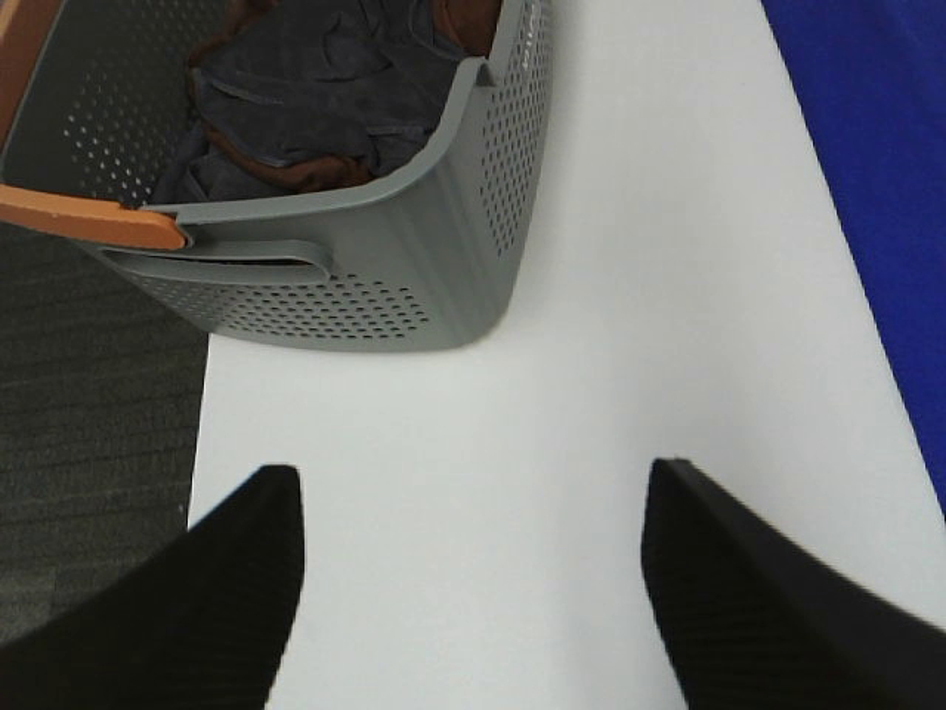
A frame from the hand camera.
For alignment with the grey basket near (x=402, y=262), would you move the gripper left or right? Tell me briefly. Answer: The answer is left.
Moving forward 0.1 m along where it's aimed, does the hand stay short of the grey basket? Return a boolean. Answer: True
